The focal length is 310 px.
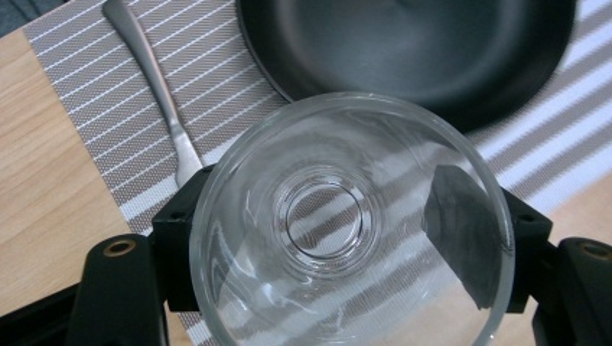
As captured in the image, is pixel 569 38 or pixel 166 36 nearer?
pixel 569 38

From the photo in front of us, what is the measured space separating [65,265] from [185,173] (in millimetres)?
97

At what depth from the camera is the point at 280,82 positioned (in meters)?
0.190

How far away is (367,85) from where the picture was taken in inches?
8.04

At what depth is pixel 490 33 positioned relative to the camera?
0.672ft

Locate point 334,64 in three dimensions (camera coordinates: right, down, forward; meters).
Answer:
(0.018, -0.072, 0.206)

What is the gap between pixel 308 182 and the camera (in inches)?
6.59

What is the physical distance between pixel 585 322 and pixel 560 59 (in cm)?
19.3

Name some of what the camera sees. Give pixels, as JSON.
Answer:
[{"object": "clear drinking glass", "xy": [351, 222]}]

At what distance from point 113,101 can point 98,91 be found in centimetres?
1.3

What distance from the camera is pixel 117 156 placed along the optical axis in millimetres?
207

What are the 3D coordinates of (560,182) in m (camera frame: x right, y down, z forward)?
(0.163, 0.006, 0.199)

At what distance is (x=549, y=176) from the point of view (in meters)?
0.199

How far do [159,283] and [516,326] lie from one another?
21.4 cm

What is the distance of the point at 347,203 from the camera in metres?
0.168

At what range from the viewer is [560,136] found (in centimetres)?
20.2

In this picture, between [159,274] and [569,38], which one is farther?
[569,38]
